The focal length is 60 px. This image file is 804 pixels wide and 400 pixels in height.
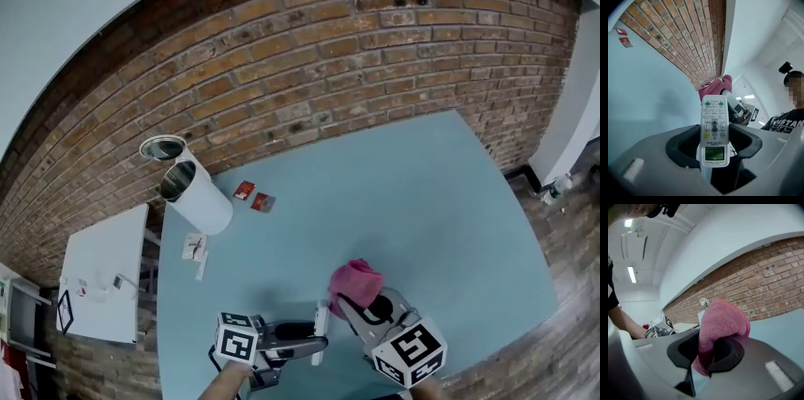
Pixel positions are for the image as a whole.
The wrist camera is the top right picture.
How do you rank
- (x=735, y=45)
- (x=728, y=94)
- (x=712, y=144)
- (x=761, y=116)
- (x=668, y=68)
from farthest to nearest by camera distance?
(x=761, y=116) → (x=735, y=45) → (x=668, y=68) → (x=728, y=94) → (x=712, y=144)

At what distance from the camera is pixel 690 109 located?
36.9 centimetres

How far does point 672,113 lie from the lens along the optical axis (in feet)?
0.699

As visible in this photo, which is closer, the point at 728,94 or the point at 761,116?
the point at 728,94

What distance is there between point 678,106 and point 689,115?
0.076 m

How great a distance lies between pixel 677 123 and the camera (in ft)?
0.691

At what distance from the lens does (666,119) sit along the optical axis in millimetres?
172

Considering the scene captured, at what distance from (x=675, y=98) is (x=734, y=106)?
11.03 inches

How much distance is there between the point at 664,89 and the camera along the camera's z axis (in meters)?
0.249

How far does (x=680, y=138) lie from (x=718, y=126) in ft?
0.215

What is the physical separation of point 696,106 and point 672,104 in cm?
25.4

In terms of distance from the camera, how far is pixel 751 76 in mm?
1434

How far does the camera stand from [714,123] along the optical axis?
0.101 m

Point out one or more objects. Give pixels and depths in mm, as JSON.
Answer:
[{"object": "remote", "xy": [714, 126], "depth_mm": 100}]

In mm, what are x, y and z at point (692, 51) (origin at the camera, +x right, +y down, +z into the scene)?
(-157, -498, 521)

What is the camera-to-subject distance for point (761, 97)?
1335mm

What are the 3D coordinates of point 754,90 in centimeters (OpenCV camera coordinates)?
(150.4, -22.9, 142.8)

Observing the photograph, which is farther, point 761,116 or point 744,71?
point 761,116
